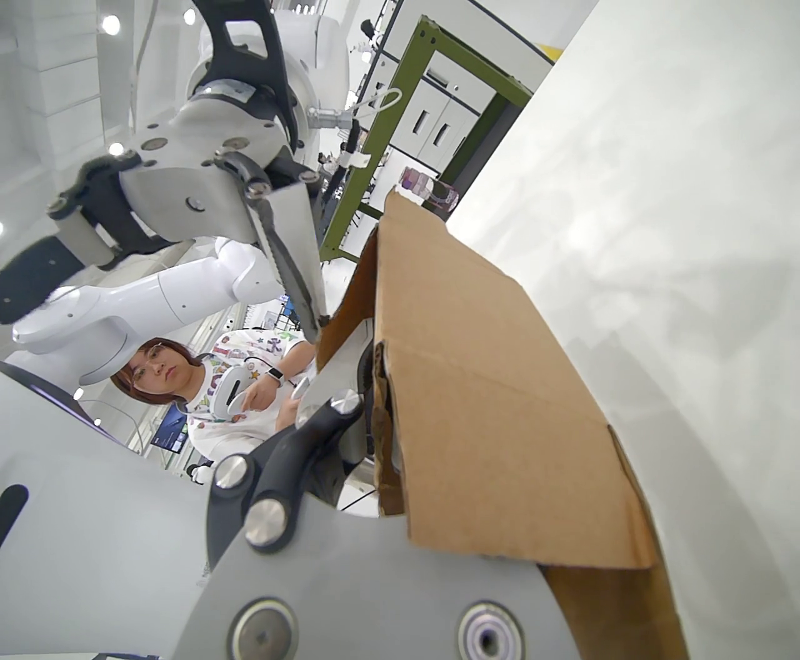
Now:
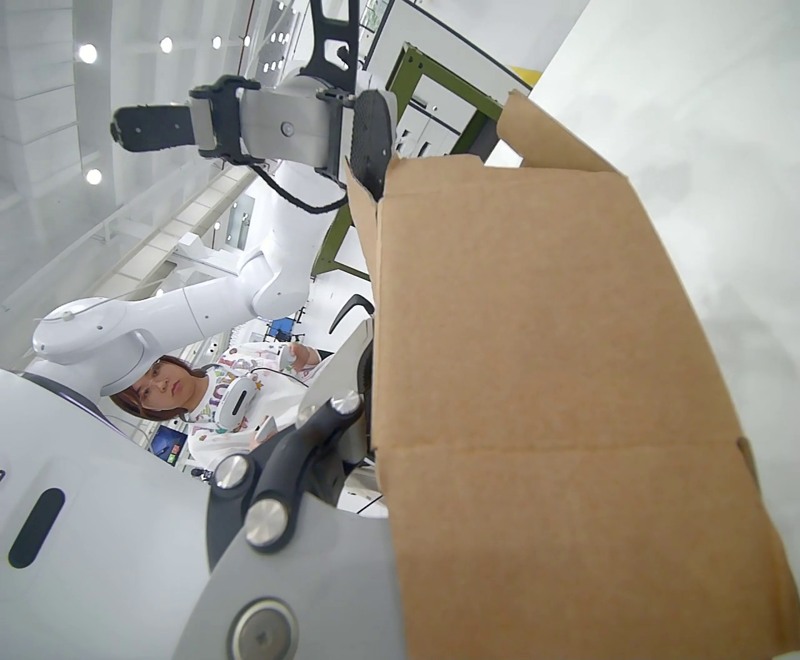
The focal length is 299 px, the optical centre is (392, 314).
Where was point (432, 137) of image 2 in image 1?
[451, 119]
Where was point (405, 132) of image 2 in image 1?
[423, 113]
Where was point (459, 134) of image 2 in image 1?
[479, 115]
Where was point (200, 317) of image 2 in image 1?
[177, 306]
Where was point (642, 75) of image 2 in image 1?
[681, 55]
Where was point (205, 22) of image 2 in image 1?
out of view
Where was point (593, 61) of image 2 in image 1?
[623, 36]
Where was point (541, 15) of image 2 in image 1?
out of view
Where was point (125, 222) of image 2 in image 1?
hidden
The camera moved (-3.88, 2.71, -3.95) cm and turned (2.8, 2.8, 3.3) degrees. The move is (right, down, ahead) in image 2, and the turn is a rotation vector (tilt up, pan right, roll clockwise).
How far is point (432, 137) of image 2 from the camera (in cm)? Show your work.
In image 1: (451, 119)
Lens distortion: small
Corrected for the turn = (451, 119) rotated by (-2.8, -2.8, -3.3) degrees = (424, 138)
Parallax in x = 424 − 432 = -8 px, too small to triangulate
Depth ≈ 145.8 cm
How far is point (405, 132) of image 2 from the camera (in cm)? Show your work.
In image 1: (423, 113)
Lens distortion: small
Corrected for the turn = (423, 113) rotated by (-2.8, -2.8, -3.3) degrees = (397, 133)
Parallax in x = 397 − 405 = -8 px, too small to triangulate
Depth ≈ 145.5 cm
